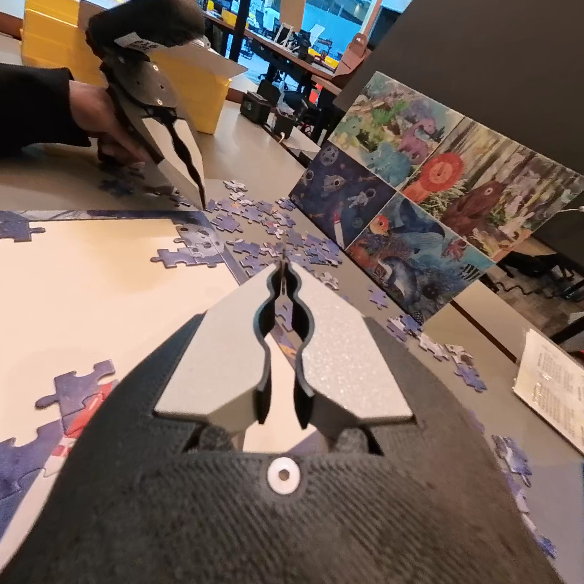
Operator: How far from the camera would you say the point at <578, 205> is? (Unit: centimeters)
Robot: I'd say 30.6 centimeters.
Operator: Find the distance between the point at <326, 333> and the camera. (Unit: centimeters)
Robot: 8.8 centimeters.
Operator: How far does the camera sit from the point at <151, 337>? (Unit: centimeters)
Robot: Somewhere near 20.8 centimeters.
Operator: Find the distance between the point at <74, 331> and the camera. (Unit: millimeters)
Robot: 189 millimeters.
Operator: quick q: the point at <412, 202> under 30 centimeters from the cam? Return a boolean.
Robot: False
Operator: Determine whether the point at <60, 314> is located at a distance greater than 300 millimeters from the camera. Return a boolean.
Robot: False
